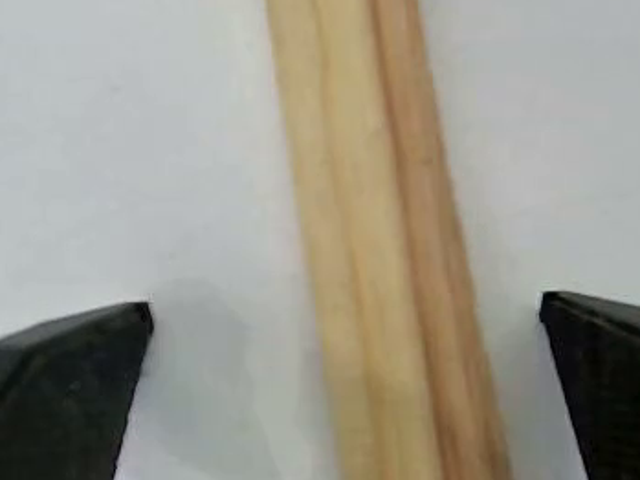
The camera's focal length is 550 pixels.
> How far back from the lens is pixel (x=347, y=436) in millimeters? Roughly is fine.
About 89mm.
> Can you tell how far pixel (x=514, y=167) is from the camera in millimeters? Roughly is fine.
About 112mm.
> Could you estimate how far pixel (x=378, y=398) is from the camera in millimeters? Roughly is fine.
About 89mm.
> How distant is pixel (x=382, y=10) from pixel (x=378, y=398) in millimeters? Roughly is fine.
About 70mm.
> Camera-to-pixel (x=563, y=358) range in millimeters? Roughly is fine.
About 84mm.
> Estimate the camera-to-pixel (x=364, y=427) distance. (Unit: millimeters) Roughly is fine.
About 89mm.
